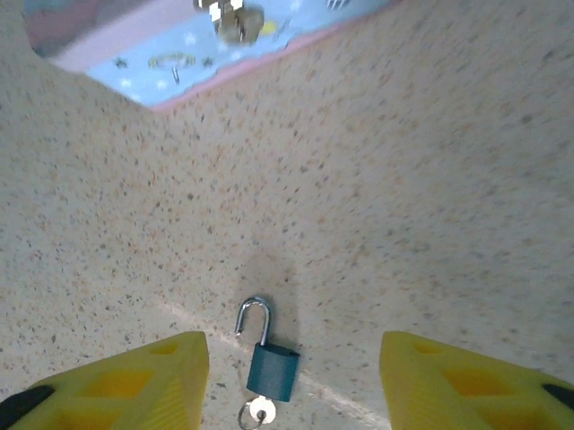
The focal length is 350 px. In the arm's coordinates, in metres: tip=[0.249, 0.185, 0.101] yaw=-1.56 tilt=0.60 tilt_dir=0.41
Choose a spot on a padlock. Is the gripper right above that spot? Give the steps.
Padlock: at (273, 363)
Going straight down, the gripper lands at: (339, 298)
Error right in the picture ≈ -0.032 m
Error up in the picture ≈ -0.033 m
Picture right, in the arm's axes = (cos(yaw), sin(yaw)) = (cos(-1.56), sin(-1.56)) = (0.011, -1.000)
Picture up, in the arm's axes = (-sin(yaw), cos(yaw)) = (1.000, 0.011)
Move = error right · picture right + error up · picture up = -0.032 · (0.011, -1.000) + (-0.033) · (1.000, 0.011) = (-0.033, 0.032) m
Goal = tip + move = (0.249, 0.185) + (-0.033, 0.032) = (0.216, 0.217) m
Length of the move = √((-0.033)² + 0.032²) = 0.046 m
Lined up (within 0.02 m)? 0.046 ≥ 0.02, so no
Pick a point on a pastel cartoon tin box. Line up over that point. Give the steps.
Pastel cartoon tin box: at (158, 51)
Going straight down, the gripper lands at: (339, 298)
Error right in the picture ≈ -0.076 m
Error up in the picture ≈ 0.120 m
Picture right, in the arm's axes = (cos(yaw), sin(yaw)) = (cos(-1.56), sin(-1.56)) = (0.011, -1.000)
Picture up, in the arm's axes = (-sin(yaw), cos(yaw)) = (1.000, 0.011)
Move = error right · picture right + error up · picture up = -0.076 · (0.011, -1.000) + 0.120 · (1.000, 0.011) = (0.119, 0.077) m
Goal = tip + move = (0.249, 0.185) + (0.119, 0.077) = (0.368, 0.262) m
Length of the move = √(0.119² + 0.077²) = 0.142 m
Already lined up (within 0.02 m)? 0.142 ≥ 0.02, so no
